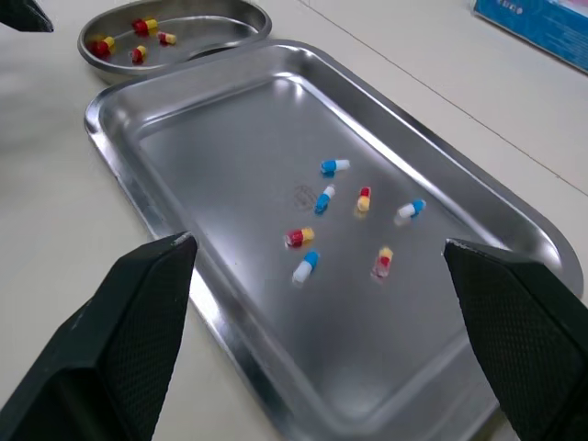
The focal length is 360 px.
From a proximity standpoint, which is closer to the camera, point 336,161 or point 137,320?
point 137,320

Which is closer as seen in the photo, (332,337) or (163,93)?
(332,337)

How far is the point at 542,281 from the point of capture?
0.229 feet

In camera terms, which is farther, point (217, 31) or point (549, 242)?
point (217, 31)

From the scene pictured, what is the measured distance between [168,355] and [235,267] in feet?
0.467

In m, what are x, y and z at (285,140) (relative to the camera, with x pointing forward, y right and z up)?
(0.292, -0.006, 0.069)

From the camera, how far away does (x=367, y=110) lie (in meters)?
0.300

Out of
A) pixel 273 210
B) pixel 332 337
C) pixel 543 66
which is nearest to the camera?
pixel 332 337

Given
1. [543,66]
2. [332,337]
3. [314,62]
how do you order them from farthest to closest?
1. [543,66]
2. [314,62]
3. [332,337]

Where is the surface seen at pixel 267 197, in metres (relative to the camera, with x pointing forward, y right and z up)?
(0.255, -0.017, 0.019)

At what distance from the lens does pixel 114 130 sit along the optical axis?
26.1cm

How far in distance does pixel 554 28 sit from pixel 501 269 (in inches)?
19.15

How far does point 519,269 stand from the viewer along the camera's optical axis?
2.87 inches

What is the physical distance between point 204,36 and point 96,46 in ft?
0.341

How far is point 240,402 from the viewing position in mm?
177

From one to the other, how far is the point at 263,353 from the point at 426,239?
0.135m

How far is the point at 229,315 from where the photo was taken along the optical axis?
17.4 cm

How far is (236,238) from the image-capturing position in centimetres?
23.2

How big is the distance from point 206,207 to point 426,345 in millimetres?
163

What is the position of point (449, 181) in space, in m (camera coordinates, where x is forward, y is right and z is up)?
(0.264, 0.118, 0.032)

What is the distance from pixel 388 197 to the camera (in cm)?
26.5

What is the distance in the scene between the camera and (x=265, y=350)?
0.193 meters

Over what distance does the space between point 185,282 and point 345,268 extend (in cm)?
14.8
